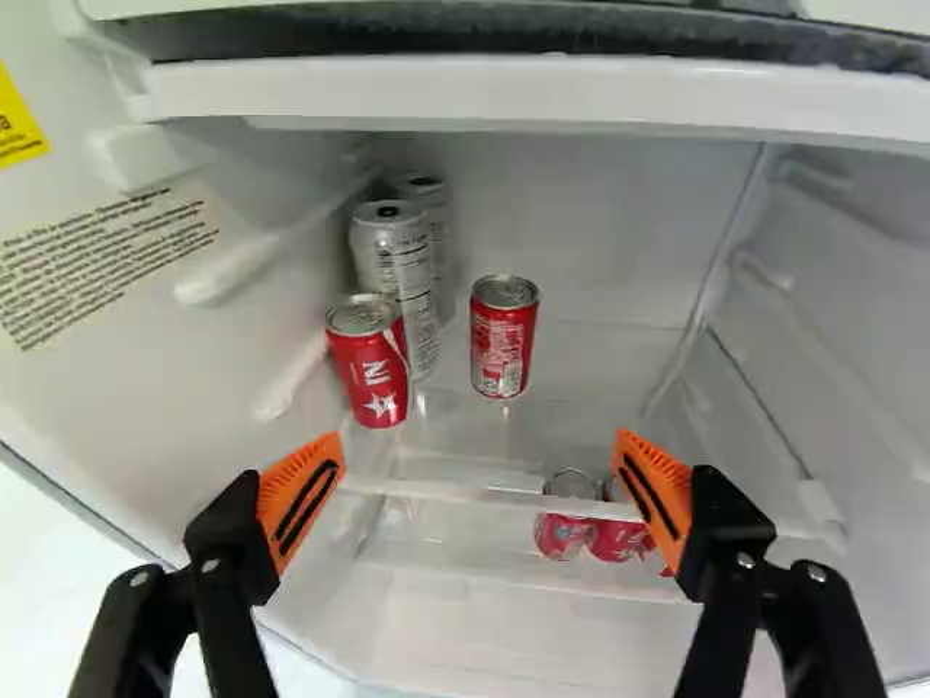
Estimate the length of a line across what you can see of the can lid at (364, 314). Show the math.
True size: about 5.3 cm
Endpoints: (325, 318), (398, 311)
Size in the image = sqrt((398 - 325)^2 + (318 - 311)^2) = 73 px
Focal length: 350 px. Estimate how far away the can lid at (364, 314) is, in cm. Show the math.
Distance = focal length * true size / size in the image = 350 * 5.3 / 73 = 25.4 cm
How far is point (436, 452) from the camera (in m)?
0.484
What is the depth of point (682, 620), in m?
0.443
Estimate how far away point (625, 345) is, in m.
0.465
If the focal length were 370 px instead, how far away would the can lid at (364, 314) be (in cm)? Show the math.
Distance = focal length * true size / size in the image = 370 * 5.3 / 73 = 26.9 cm
